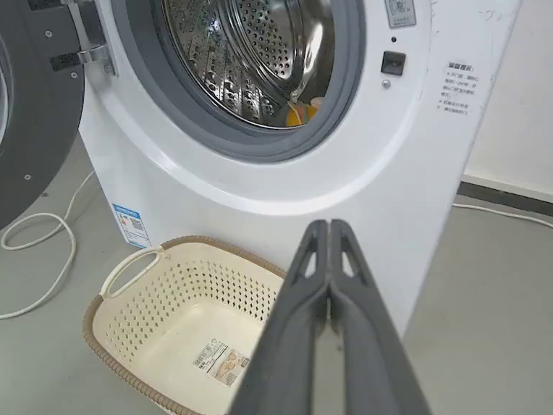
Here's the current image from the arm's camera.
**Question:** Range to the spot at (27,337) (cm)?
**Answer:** about 68.2 centimetres

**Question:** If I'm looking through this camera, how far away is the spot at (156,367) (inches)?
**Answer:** about 24.2 inches

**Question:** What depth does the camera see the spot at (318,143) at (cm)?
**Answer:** about 45.5 centimetres

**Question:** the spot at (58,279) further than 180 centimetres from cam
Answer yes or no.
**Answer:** no

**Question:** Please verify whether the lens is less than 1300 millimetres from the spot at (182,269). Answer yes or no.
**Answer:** yes

